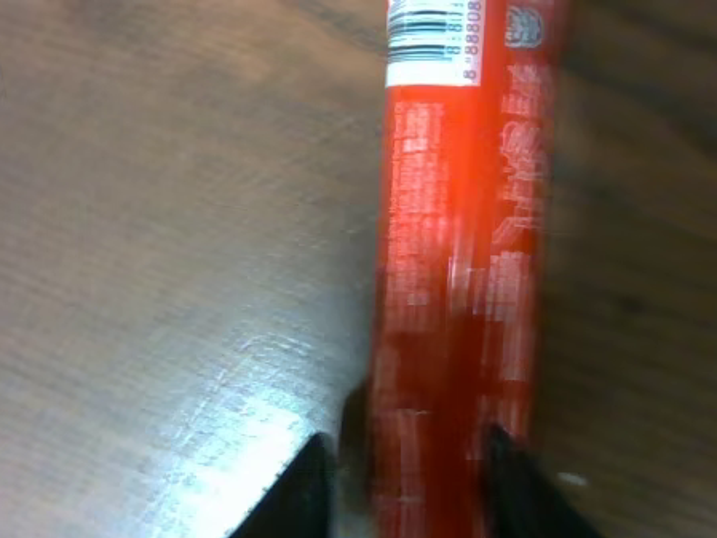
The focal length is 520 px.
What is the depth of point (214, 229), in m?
0.105
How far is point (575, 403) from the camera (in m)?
0.100
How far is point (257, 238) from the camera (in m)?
0.105
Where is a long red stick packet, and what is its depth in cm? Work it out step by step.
Pixel: (473, 47)
Edges: (378, 275), (534, 283)
Size in pixels = √((534 - 378)² + (283 - 275)²) = 156 px
True size ≈ 2.8 cm
Distance from the camera = focal length · true size / size in pixels = 520 · 2.8 / 156 = 9.3 cm
